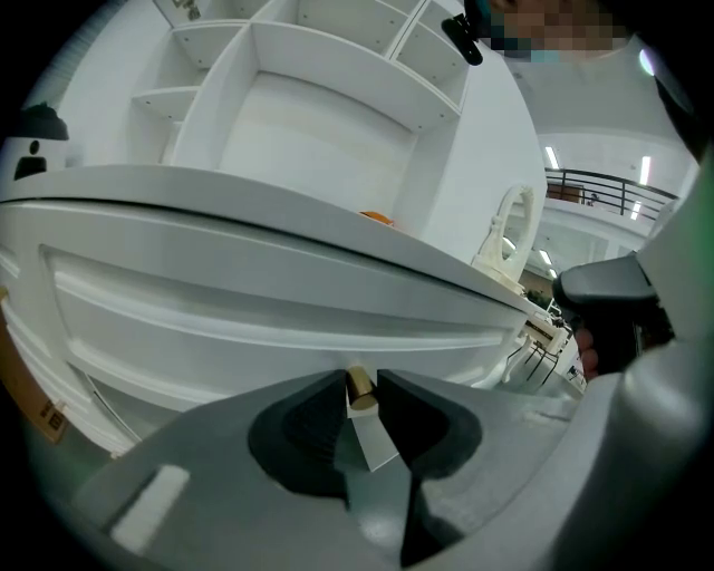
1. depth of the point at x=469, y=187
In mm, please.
Approximately 705 mm.
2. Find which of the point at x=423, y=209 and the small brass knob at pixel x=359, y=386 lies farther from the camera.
The point at x=423, y=209.
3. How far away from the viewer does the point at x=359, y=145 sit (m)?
Approximately 0.515 m.
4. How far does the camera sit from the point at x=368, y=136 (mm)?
Approximately 508 mm.
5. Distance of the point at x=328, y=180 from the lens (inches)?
Approximately 21.0 in.
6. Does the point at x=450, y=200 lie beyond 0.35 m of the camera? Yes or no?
Yes.
